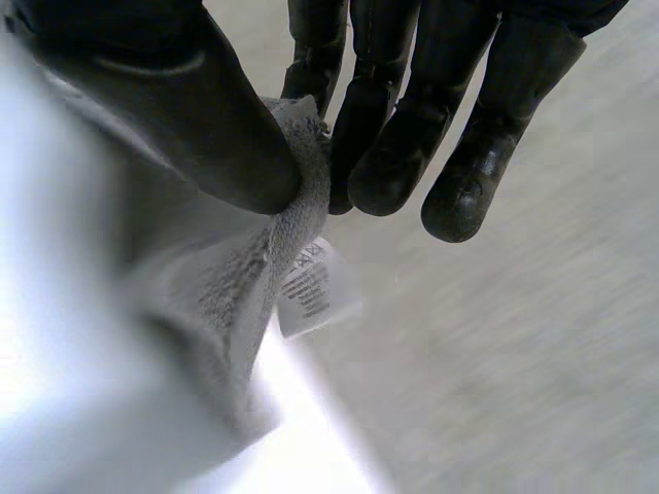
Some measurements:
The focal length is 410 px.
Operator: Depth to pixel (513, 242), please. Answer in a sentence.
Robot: From where the picture was taken, pixel (513, 242) is about 18.3 in away.
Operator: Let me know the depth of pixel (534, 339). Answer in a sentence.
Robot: The depth of pixel (534, 339) is 17.6 in.
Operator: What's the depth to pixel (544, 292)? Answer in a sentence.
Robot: The camera sees pixel (544, 292) at a depth of 17.7 in.
